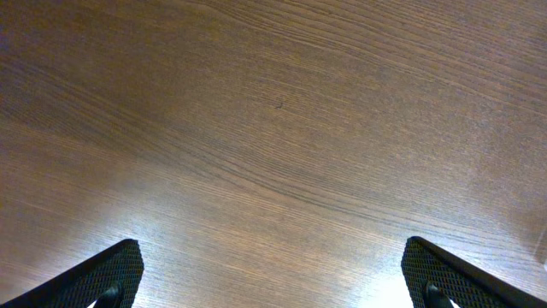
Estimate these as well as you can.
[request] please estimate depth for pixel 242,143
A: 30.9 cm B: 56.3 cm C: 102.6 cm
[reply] A
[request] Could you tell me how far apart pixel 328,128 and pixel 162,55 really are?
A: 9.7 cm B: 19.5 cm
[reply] B
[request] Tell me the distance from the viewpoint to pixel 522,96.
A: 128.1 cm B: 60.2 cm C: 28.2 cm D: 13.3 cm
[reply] C
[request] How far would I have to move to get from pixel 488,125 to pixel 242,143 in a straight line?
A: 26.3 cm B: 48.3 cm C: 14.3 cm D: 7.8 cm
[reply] A
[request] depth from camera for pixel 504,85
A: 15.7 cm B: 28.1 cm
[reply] B
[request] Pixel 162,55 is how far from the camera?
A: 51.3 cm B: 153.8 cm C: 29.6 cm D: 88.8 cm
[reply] C
